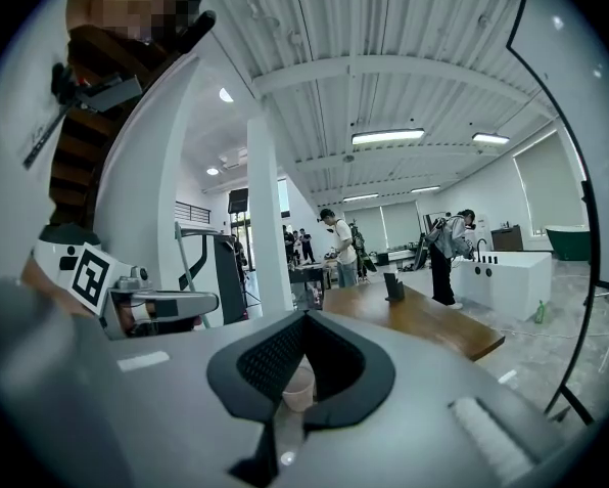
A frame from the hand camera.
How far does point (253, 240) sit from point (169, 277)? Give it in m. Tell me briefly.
Estimated: 0.83 metres.

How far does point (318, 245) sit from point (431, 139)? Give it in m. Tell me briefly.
Estimated: 4.40 metres.

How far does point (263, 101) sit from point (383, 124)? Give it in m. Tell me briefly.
Estimated: 1.84 metres.

